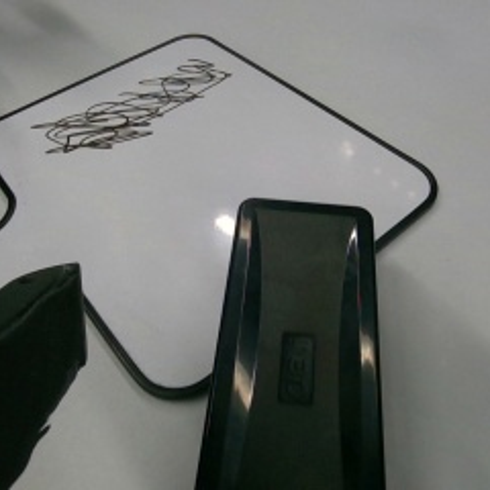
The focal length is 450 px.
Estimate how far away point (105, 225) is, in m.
0.20
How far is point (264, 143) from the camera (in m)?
0.23
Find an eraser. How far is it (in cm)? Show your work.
Pixel: (295, 346)
Opposite edges: (217, 345), (376, 345)
Size in the image = 376 - 217 = 159 px
Physical size: about 4.8 cm
Depth = focal length * physical size / size in the image = 450 * 4.8 / 159 = 13.6 cm
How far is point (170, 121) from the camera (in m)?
0.24
